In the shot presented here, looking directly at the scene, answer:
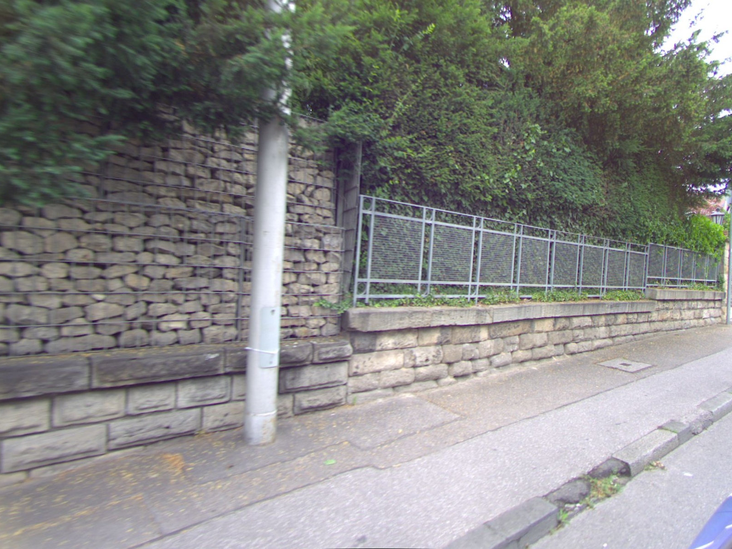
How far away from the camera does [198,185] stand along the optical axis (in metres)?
3.74

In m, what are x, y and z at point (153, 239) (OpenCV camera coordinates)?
(-1.55, -0.24, 3.38)

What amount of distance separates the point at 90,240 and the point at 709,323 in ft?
41.2

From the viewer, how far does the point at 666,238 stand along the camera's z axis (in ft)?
29.2

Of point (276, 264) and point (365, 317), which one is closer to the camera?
point (276, 264)

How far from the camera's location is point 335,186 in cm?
494

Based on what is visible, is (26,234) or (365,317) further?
(365,317)

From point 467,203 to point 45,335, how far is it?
445 cm

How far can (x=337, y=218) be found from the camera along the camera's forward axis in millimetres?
4836

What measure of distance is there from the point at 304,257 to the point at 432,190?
196 centimetres

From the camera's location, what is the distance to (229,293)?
3.72 meters

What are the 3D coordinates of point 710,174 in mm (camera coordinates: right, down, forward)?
(7074, -1985, 9075)

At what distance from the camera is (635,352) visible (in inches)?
281

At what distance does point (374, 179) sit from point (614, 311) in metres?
5.16

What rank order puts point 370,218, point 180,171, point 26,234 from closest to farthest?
point 26,234
point 180,171
point 370,218

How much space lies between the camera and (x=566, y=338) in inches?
261

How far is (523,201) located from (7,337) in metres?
5.77

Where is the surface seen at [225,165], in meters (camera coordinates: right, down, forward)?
(-1.18, -0.88, 3.86)

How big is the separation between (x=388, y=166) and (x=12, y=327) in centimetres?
347

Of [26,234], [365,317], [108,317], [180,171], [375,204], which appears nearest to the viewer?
[26,234]

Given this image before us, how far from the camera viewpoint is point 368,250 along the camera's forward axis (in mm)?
4813

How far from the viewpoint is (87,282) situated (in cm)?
313

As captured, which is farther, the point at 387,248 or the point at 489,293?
the point at 489,293
